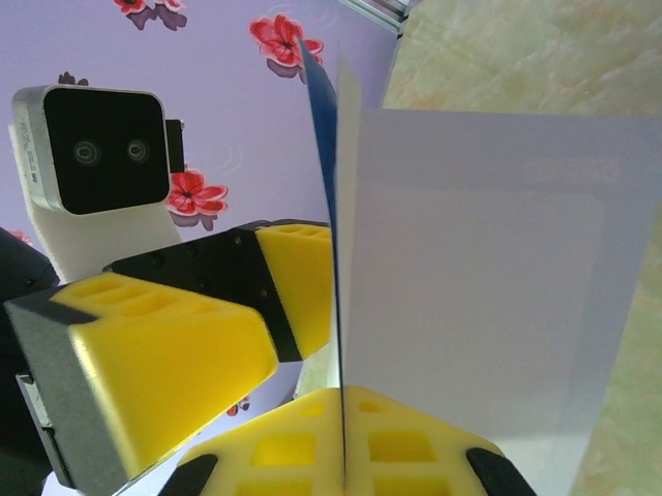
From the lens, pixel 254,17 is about 59.8 cm away.
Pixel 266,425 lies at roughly 7.3 cm from the camera.
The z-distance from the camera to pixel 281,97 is 63.1 cm.
